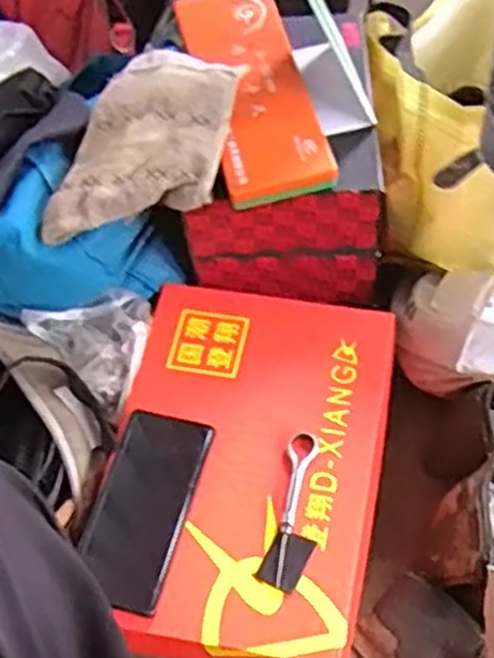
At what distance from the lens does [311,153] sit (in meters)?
0.652

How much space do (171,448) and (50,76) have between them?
15.01 inches

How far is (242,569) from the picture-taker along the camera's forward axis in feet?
2.034

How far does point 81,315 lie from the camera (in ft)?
2.399

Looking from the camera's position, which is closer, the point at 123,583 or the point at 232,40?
the point at 123,583

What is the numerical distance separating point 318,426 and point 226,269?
169 millimetres

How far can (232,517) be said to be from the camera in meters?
0.642

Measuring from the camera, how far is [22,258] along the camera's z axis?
2.258ft

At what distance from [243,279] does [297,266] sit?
0.051 m

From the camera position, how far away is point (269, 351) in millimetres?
719

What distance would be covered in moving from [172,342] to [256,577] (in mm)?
221

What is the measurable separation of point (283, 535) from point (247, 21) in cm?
44.1

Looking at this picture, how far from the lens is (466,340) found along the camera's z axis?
2.268ft

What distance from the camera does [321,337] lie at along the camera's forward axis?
2.360ft

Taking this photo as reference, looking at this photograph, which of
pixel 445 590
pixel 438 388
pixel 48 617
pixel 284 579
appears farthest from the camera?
pixel 438 388

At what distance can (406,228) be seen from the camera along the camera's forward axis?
2.429 feet

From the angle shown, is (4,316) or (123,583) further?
(4,316)

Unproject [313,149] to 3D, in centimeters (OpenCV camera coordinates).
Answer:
(5.3, -14.0, 65.5)

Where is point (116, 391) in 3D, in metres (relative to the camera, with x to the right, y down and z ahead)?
(-0.111, 0.053, 0.705)

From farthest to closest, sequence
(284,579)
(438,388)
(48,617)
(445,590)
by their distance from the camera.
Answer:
(438,388) → (445,590) → (284,579) → (48,617)

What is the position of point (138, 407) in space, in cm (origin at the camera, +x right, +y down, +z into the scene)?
(-9.1, 6.6, 69.5)

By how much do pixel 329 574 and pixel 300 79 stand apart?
404mm
